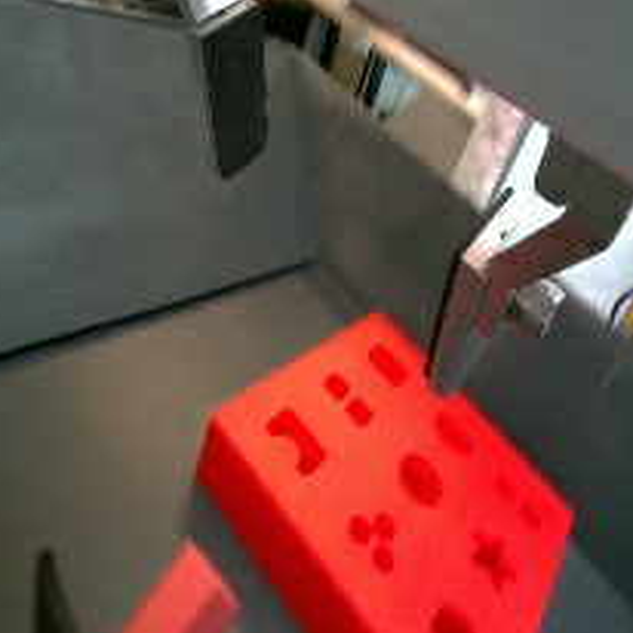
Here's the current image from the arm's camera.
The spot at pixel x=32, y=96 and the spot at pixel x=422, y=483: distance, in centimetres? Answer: It comes to 39.0 cm.
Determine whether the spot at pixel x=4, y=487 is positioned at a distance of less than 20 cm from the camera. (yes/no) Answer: no
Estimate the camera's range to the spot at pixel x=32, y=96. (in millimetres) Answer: About 380 mm.
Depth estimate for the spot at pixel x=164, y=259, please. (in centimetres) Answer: The spot at pixel x=164, y=259 sits about 45.1 cm away.
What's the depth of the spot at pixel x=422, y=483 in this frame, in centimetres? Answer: Estimated at 38.7 cm.
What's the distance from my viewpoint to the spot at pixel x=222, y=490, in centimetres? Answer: It's 33.6 cm away.
